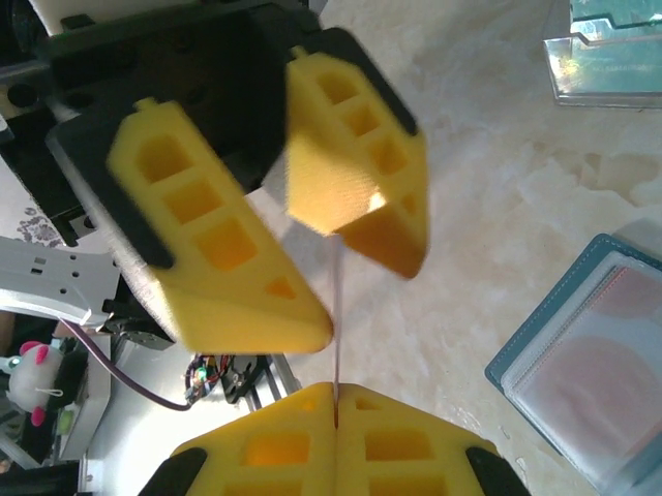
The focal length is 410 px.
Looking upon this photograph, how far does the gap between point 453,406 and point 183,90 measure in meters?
0.234

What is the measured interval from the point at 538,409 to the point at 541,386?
0.038ft

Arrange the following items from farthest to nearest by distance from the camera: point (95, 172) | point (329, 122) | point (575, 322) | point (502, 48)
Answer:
point (502, 48) > point (575, 322) > point (329, 122) > point (95, 172)

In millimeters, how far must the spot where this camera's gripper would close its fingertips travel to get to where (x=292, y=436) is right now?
24

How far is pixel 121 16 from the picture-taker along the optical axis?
12.0 centimetres

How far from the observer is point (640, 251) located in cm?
20.5

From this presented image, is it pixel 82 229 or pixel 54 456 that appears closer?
pixel 82 229

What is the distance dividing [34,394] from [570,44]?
935 mm

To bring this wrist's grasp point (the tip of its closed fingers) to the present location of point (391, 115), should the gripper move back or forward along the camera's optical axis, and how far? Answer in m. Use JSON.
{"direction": "forward", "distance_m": 0.018}

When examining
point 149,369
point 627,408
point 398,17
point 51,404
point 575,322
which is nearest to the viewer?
point 627,408

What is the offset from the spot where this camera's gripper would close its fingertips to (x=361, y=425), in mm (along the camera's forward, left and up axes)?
(-22, -5, 5)

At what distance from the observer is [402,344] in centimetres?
30.1

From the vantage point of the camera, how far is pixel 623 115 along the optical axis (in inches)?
9.16

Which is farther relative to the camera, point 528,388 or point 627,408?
point 528,388

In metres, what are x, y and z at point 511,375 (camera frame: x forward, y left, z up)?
(0.227, -0.101, -0.069)

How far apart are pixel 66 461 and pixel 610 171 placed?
1.028 metres

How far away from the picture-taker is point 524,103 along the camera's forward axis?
0.285 meters

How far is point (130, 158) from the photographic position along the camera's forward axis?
0.278ft

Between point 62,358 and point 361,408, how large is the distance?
35.49 inches

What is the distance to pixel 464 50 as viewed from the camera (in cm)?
34.7

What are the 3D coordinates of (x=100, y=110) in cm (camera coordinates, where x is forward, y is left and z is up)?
(9.0, 5.1, 3.2)

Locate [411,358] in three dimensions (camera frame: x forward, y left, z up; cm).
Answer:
(29.2, -5.7, -7.6)

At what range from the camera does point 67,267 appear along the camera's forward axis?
374 millimetres

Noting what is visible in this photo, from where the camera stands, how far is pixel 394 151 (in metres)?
0.109

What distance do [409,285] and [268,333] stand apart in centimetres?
23.4

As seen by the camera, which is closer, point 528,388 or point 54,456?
point 528,388

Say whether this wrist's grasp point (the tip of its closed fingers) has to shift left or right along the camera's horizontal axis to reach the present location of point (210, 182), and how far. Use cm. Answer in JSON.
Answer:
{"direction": "left", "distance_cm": 2.7}
